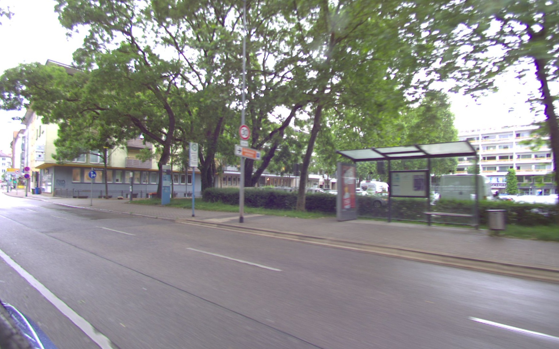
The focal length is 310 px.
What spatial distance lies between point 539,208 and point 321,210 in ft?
29.2

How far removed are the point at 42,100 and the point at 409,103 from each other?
83.8ft

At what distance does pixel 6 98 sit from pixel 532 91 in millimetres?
29327

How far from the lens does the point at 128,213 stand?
55.6ft

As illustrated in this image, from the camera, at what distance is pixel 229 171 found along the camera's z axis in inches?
2217

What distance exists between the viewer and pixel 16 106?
21.4 meters

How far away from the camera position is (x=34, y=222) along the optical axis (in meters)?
12.0

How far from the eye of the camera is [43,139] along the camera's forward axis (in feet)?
123

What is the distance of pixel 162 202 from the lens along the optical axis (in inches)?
929

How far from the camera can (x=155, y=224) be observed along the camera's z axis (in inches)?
499

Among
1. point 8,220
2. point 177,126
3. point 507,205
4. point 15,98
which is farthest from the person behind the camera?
point 177,126

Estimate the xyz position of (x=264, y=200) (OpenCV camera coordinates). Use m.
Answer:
(-0.95, 1.56, 18.92)

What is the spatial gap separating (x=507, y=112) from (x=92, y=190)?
43522 mm

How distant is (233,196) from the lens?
20.4 m

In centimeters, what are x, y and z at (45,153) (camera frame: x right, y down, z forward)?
(-2689, -239, 3520)

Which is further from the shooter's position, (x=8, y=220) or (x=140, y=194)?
(x=140, y=194)

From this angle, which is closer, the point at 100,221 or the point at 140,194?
the point at 100,221

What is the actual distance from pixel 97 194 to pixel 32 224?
32515 mm

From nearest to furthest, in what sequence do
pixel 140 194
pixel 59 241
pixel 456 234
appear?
pixel 59 241 < pixel 456 234 < pixel 140 194

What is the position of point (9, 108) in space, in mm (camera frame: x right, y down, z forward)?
(-16517, -3917, 18668)

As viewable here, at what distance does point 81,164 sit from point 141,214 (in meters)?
27.5

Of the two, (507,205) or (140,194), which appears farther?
(140,194)

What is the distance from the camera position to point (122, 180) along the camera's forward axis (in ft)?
141
